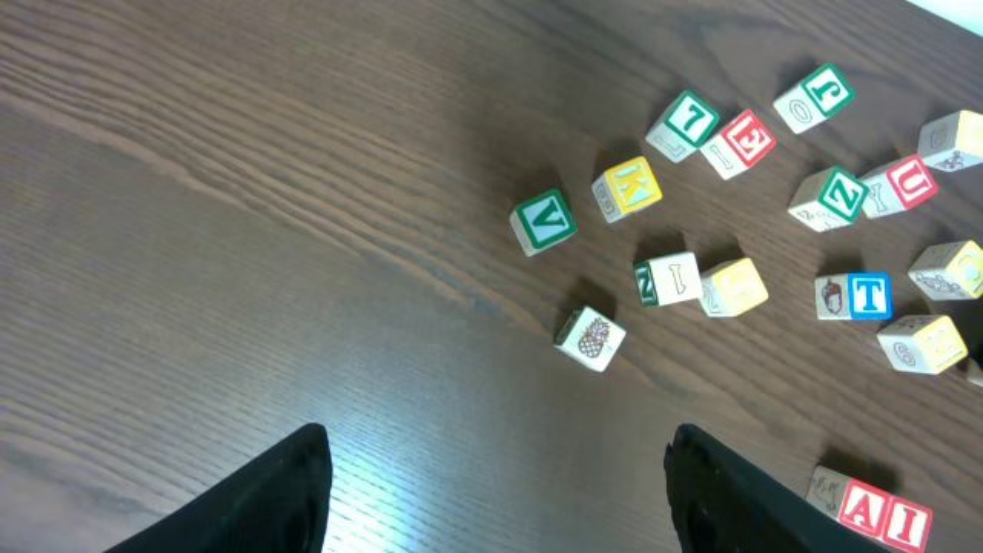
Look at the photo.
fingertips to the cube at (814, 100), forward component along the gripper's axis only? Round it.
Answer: 0.28 m
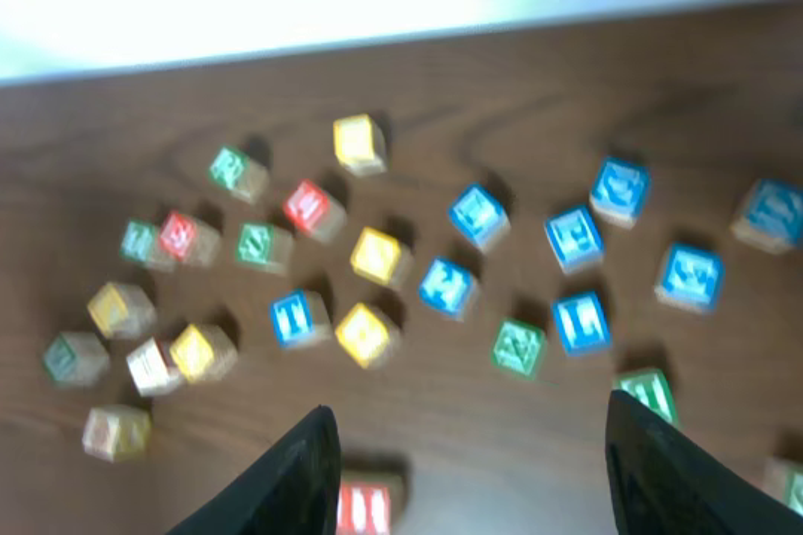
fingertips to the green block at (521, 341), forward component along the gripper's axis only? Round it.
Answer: 0.20 m
